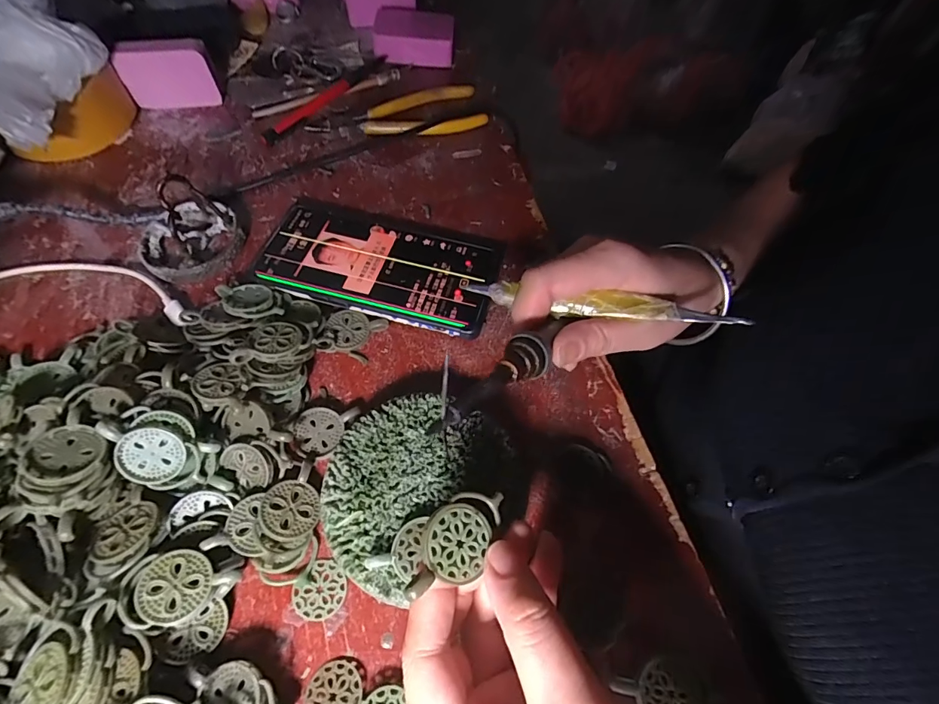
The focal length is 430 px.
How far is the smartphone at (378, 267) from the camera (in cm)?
30.2
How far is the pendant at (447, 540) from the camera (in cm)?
16.9
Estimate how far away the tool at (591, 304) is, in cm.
23.3
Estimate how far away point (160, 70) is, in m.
0.36
